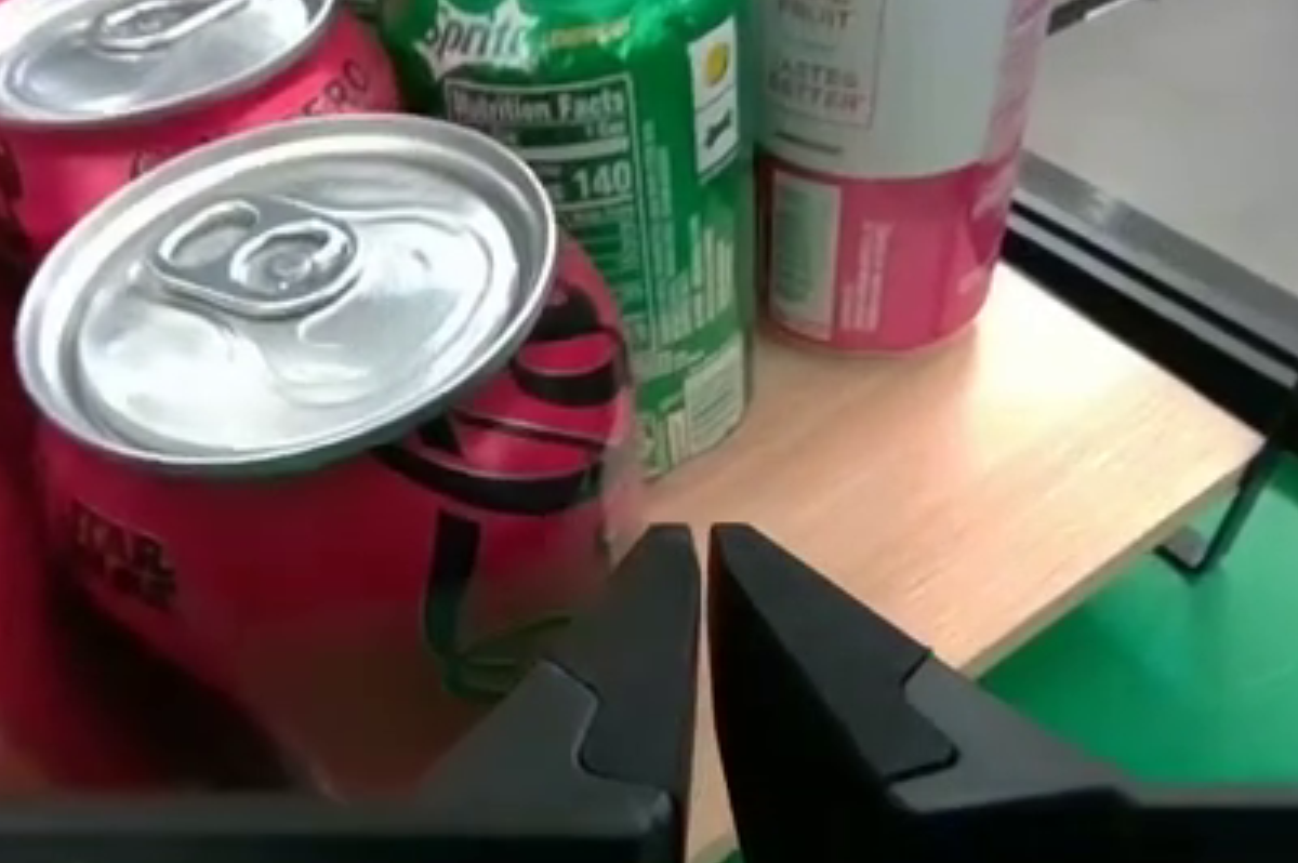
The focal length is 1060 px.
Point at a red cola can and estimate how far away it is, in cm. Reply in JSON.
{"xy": [322, 361], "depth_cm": 10.3}
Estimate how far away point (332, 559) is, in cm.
10.1
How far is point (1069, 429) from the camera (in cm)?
24.0
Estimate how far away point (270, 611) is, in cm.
10.3
